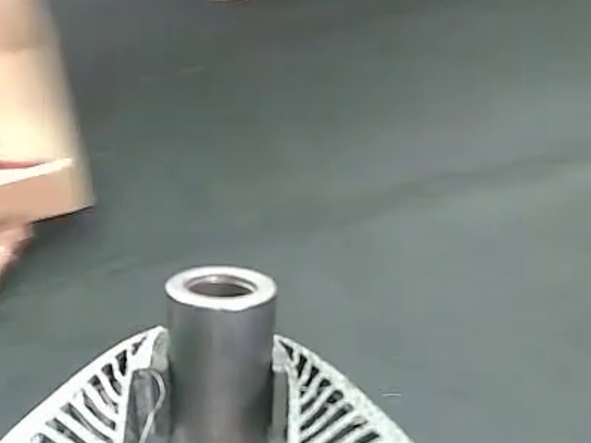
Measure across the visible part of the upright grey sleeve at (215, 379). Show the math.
Actual size ≈ 1.9 cm
Edges: (168, 379), (274, 380)
Size in the image = √((274 - 168)² + (380 - 379)²) = 106 px
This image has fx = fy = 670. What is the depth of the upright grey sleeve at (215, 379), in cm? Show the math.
Depth = focal length · actual size / size in the image = 670 · 1.9 / 106 = 12.0 cm
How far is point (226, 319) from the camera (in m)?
0.114
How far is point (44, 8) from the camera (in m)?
0.479
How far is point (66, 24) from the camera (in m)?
0.468
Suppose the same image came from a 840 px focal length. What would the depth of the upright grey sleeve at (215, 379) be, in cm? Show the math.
Depth = focal length · actual size / size in the image = 840 · 1.9 / 106 = 15.1 cm
